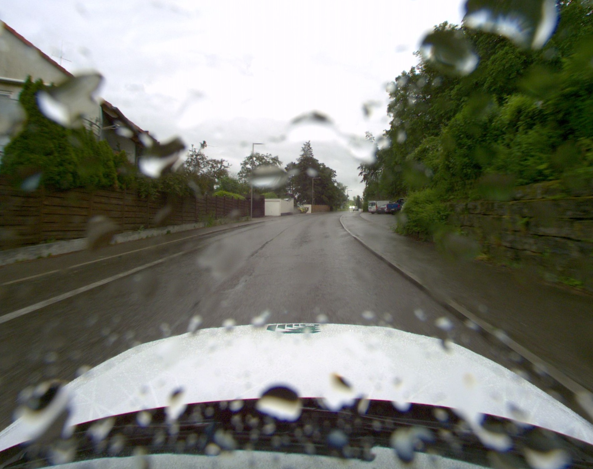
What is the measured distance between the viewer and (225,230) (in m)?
20.3

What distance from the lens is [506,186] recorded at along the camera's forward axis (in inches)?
327

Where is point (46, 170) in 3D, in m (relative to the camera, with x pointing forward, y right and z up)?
(8.32, -6.70, 1.69)

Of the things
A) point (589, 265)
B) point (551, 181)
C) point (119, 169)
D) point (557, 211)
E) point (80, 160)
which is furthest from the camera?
point (119, 169)

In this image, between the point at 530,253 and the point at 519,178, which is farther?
the point at 519,178

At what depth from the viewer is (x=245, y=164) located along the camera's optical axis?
3005 inches

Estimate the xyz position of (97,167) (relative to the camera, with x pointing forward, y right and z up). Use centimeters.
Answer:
(1019, -652, 218)

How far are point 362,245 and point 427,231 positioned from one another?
2.35 meters

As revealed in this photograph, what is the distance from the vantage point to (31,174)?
8.14 meters

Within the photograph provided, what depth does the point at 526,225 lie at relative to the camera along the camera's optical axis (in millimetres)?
6954

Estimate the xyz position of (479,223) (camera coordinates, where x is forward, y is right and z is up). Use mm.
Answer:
(8859, 4922, 329)

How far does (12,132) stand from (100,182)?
121 inches

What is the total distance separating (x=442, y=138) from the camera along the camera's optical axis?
1055 centimetres

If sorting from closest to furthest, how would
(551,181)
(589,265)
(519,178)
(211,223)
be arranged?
(589,265) < (551,181) < (519,178) < (211,223)

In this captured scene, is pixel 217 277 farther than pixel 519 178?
No

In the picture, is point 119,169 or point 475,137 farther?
point 119,169

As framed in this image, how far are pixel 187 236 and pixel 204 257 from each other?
6.08 m

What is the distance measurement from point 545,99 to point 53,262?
12.1m

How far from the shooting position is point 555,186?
20.2 ft

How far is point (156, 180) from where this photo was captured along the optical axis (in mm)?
14104

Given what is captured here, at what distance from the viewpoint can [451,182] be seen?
11976mm

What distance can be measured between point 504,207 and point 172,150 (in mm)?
15323

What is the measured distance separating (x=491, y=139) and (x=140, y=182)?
1284cm
